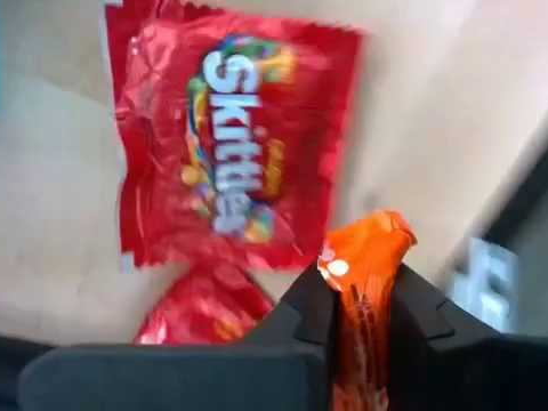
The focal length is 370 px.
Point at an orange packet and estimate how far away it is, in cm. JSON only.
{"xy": [367, 247], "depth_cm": 8.6}
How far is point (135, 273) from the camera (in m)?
0.137
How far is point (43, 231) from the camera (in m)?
0.125
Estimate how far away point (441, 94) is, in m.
0.123
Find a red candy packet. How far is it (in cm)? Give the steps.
Location: (232, 79)
Endpoints: (119, 132), (342, 136)
Size in pixels = √((342 − 119)² + (136 − 132)²) = 223 px
Physical size ≈ 6.8 cm
Depth = focal length × physical size / size in pixels = 370 × 6.8 / 223 = 11.3 cm
